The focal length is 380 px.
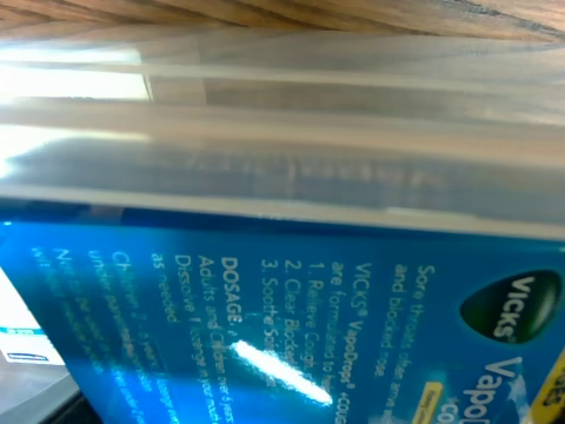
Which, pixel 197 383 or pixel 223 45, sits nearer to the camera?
pixel 197 383

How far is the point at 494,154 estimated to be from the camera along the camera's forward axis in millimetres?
124

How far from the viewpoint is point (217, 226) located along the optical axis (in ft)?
0.159

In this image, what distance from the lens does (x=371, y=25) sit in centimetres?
10.9

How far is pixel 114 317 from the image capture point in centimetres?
5.8

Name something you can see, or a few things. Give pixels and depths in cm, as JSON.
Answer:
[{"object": "blue box", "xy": [325, 306], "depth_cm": 5.2}]

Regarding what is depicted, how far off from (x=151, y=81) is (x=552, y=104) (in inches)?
5.10

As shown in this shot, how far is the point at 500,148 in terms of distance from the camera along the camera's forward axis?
4.83 inches

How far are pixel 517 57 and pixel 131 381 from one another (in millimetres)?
126

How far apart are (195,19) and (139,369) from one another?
9.9 cm

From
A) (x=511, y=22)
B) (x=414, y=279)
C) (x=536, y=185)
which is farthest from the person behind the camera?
(x=536, y=185)

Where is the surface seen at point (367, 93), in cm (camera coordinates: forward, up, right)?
(12.1, 3.8, 2.7)

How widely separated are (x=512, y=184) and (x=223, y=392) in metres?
0.119

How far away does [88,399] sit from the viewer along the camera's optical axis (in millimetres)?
66

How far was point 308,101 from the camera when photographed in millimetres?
126

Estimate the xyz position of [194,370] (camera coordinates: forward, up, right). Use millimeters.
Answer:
(62, -25, -14)

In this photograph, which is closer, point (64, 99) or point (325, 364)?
point (325, 364)

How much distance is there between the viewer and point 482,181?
0.130 metres
